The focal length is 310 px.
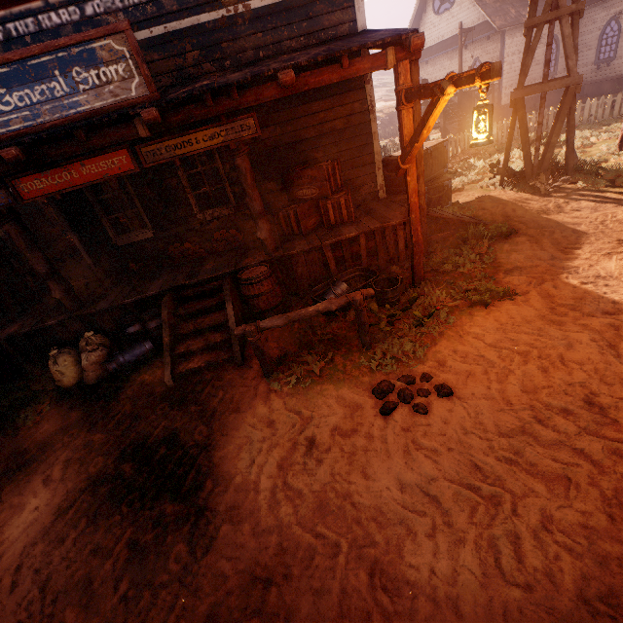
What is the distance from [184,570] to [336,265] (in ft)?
17.7

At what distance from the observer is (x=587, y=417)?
3037 millimetres

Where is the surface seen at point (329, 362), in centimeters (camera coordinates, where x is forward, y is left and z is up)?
(459, -27, -75)

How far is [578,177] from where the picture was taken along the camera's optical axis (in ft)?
27.3

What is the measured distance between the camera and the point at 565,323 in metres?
4.15

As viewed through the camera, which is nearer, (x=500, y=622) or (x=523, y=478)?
(x=500, y=622)

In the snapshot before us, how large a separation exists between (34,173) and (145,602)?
579 centimetres

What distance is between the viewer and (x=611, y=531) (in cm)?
229

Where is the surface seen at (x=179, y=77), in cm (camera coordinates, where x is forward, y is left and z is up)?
(604, 256, 454)

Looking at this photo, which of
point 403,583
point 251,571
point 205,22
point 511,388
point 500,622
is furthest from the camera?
point 205,22

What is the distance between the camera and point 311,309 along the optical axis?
427 centimetres

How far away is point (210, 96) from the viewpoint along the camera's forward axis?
4.57 metres

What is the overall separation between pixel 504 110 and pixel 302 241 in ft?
75.6

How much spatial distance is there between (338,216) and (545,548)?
19.2 feet

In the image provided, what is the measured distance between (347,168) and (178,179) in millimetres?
3814

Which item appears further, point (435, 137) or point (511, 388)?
point (435, 137)

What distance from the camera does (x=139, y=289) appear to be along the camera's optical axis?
20.7 ft

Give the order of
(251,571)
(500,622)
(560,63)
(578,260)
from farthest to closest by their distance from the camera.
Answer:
1. (560,63)
2. (578,260)
3. (251,571)
4. (500,622)

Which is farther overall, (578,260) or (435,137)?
(435,137)

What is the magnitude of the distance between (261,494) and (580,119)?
20793mm

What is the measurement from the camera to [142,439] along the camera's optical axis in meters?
4.21

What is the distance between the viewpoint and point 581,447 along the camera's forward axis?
2805mm

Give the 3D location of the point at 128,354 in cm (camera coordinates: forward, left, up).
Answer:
(554, 325, -77)
